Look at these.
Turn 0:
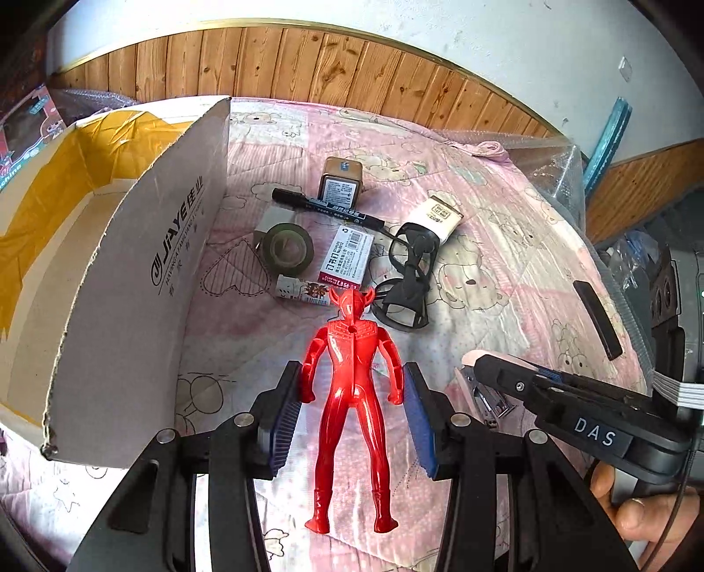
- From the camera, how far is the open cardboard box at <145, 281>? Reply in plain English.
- Judging by eye, the open cardboard box at <145, 281> is 0.109 m from the camera.
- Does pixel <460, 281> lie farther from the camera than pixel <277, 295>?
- Yes
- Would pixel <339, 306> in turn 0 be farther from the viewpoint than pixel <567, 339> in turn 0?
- No
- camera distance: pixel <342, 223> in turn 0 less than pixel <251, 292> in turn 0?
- No
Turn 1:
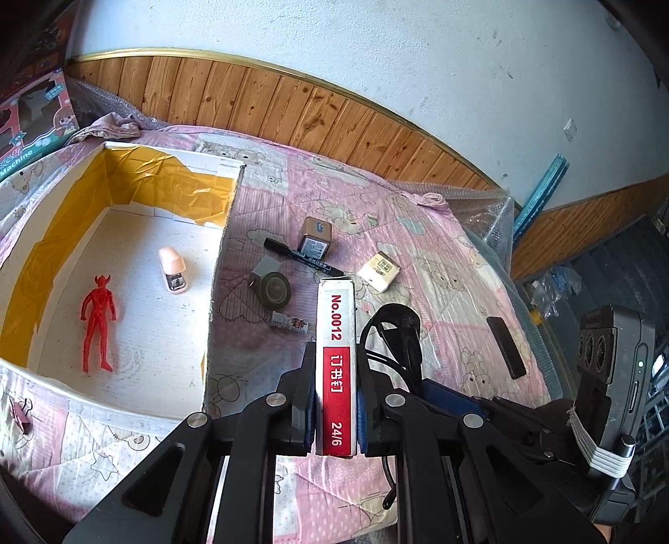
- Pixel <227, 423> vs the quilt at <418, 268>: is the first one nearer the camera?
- Yes
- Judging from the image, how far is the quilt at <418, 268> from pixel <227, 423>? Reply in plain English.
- Going straight from the quilt at <418, 268> to pixel <227, 423> covers 0.535 m.
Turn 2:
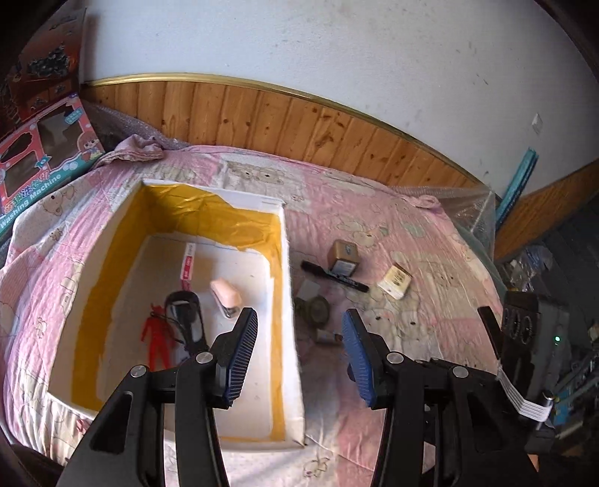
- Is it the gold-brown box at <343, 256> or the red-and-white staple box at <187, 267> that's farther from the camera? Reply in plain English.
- Out of the gold-brown box at <343, 256> and the red-and-white staple box at <187, 267>, the one further from the camera is the gold-brown box.
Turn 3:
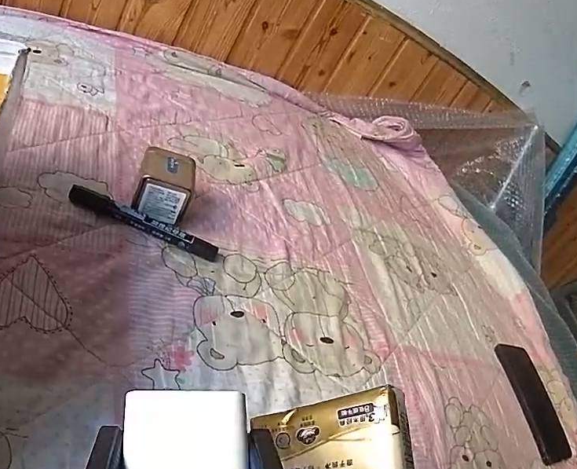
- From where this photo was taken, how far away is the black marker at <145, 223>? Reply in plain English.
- The distance from the camera to the black marker at <145, 223> is 0.386 m.
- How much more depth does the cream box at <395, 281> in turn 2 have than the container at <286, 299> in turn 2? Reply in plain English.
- The additional distance from the camera to the cream box at <395, 281> in turn 2, beyond the container at <286, 299> in turn 2, is 0.212 m.
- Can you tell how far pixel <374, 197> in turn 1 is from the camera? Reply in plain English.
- The camera is separated from pixel <374, 197> in turn 1 by 0.694 m.
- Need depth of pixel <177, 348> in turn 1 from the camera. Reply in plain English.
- The camera sees pixel <177, 348> in turn 1 at a depth of 0.234 m.
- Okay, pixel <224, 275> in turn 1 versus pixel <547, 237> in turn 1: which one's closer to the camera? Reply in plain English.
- When pixel <224, 275> in turn 1 and pixel <547, 237> in turn 1 are compared by distance to the camera, the closer is pixel <224, 275> in turn 1.
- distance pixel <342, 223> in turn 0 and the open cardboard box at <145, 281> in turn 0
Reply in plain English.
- From pixel <342, 223> in turn 0 to the open cardboard box at <145, 281> in turn 0 it is 0.226 m.
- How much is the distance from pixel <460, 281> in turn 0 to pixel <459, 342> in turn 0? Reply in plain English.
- The estimated distance from pixel <459, 342> in turn 0 to pixel <460, 281> in turn 0 is 0.085 m.
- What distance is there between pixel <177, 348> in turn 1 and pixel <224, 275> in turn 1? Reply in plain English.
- A straight line from pixel <177, 348> in turn 1 to pixel <224, 275> in turn 1 would be 0.122 m long.
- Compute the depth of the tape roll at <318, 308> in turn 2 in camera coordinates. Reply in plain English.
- The tape roll at <318, 308> in turn 2 has a depth from the camera of 0.346 m.
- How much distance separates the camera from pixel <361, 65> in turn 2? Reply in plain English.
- Pixel <361, 65> in turn 2 appears at a camera distance of 0.464 m.
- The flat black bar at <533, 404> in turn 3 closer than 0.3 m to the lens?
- No
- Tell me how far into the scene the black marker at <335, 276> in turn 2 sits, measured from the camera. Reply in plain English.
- The black marker at <335, 276> in turn 2 is at a depth of 0.412 m.
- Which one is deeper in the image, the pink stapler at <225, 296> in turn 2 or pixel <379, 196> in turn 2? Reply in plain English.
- Comparing how far pixel <379, 196> in turn 2 and the pink stapler at <225, 296> in turn 2 are from the camera, the farther is pixel <379, 196> in turn 2.
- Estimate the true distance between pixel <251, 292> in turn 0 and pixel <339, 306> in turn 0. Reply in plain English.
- The Euclidean distance from pixel <251, 292> in turn 0 to pixel <339, 306> in turn 0 measures 0.113 m.
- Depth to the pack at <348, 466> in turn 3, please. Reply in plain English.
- The pack at <348, 466> in turn 3 is at a depth of 0.135 m.
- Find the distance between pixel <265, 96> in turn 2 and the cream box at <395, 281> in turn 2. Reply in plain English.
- Pixel <265, 96> in turn 2 and the cream box at <395, 281> in turn 2 sit about 0.567 m from each other.
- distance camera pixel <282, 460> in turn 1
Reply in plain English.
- Looking through the camera, pixel <282, 460> in turn 1 is about 0.209 m away.
